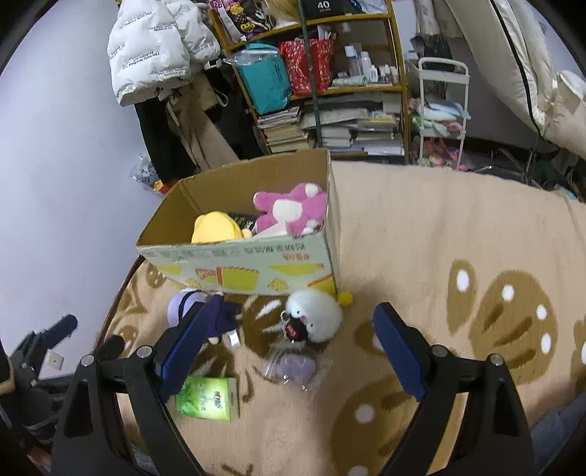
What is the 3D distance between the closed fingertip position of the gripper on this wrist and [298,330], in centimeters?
11.1

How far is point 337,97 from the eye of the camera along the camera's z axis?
827 mm

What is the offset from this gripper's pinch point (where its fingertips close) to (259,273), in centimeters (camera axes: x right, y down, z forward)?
(-3.5, -0.4, 10.8)

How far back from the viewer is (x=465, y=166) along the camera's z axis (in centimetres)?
83.8

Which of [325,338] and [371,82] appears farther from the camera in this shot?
[371,82]

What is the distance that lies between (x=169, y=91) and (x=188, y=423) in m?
1.063

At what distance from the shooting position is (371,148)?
3.122 feet

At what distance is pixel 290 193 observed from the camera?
30.8 cm

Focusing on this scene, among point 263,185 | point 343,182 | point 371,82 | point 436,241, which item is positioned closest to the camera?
point 436,241

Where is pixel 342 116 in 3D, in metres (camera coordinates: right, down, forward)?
(0.224, -0.564, 0.878)

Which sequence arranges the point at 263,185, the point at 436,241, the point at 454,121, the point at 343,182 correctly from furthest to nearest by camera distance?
the point at 454,121
the point at 343,182
the point at 263,185
the point at 436,241

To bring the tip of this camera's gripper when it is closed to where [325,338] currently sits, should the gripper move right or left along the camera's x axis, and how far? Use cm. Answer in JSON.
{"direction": "right", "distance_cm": 3.3}

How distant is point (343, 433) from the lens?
164mm

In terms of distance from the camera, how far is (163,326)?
0.300 m

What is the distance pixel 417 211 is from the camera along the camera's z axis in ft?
0.999

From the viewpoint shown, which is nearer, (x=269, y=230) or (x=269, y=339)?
(x=269, y=339)

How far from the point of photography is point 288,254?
0.659ft

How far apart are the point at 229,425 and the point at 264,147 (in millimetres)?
1114

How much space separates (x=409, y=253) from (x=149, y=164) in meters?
1.165

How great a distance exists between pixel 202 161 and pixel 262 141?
0.317 m

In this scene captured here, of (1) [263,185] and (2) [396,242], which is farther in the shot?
(1) [263,185]

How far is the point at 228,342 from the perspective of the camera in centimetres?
26.0

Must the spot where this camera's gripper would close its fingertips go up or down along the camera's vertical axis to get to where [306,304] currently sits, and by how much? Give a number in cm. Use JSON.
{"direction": "down", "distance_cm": 2.7}

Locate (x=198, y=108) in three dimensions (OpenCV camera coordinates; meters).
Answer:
(-0.426, -0.617, 0.836)

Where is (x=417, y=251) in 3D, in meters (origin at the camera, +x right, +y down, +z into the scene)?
(0.165, 0.011, 0.264)

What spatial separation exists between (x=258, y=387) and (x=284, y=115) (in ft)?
3.247
